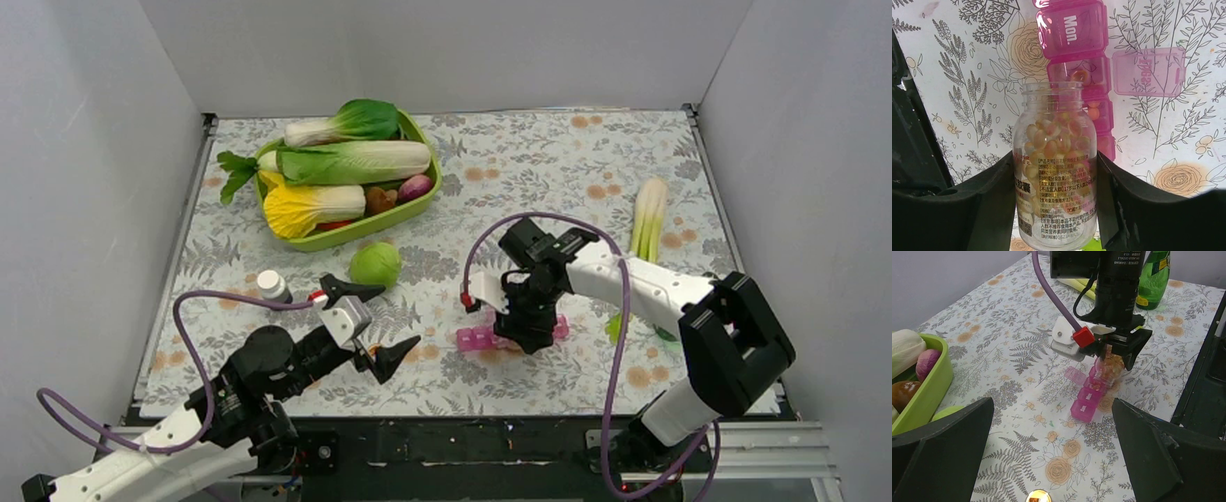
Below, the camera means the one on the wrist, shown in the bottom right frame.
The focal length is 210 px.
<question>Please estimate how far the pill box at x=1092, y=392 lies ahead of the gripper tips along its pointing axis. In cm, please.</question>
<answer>13.6 cm</answer>
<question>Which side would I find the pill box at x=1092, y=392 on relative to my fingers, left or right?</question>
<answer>Right</answer>
